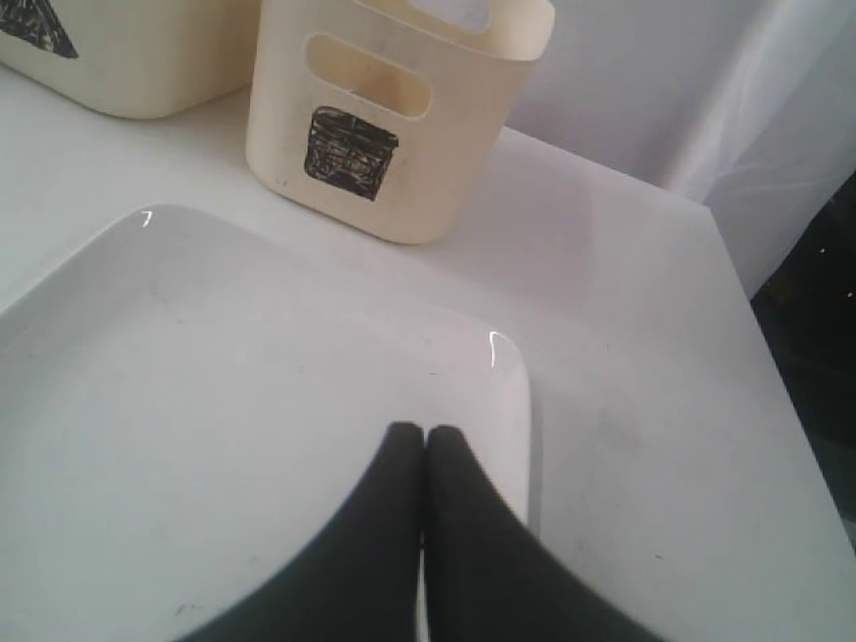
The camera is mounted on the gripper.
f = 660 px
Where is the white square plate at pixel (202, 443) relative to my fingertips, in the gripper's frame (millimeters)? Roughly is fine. 98 millimeters left, 95 millimeters down and 156 millimeters forward
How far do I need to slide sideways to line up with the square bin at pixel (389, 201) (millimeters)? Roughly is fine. 20 millimeters left
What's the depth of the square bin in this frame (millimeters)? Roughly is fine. Approximately 445 millimeters
